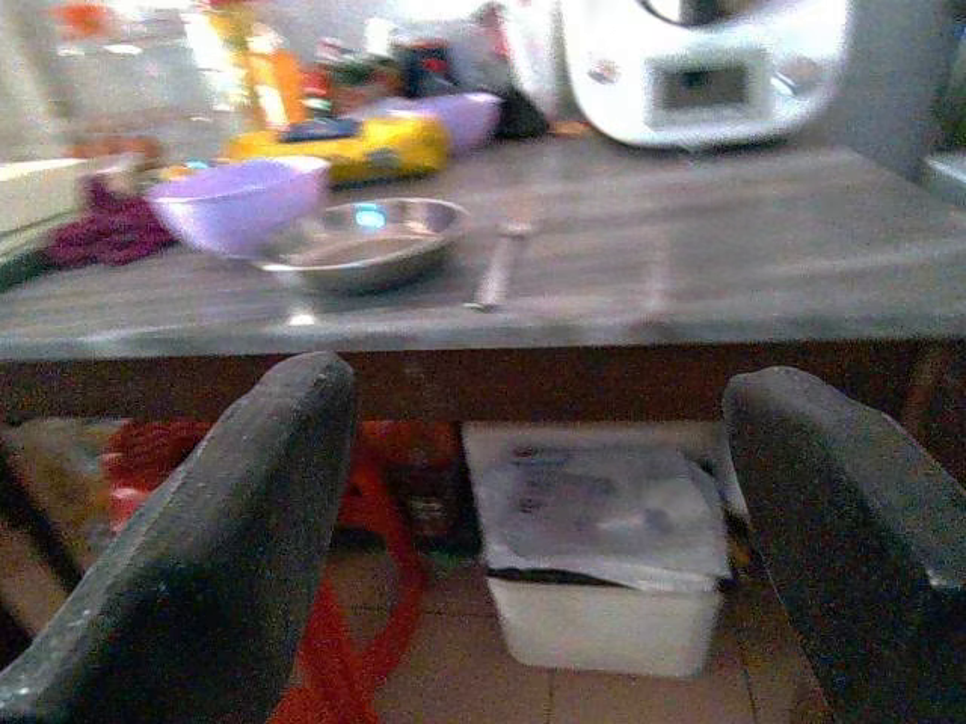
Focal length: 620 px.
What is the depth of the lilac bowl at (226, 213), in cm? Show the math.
True size ≈ 13.2 cm
Edge pixels: (164, 225), (324, 195)
Apparent size = √((324 - 164)² + (225 - 195)²) = 163 px
Distance = focal length · true size / apparent size = 620 · 13.2 / 163 = 50.2 cm
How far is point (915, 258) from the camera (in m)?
0.367
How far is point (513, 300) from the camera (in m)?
0.384
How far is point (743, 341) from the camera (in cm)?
33.1
